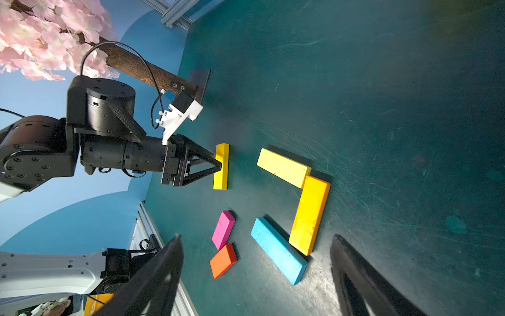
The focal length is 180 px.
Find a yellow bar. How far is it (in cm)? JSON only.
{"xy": [316, 189], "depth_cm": 22.4}
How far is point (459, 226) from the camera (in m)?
0.147
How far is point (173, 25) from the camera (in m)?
0.699
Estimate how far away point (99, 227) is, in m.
0.695
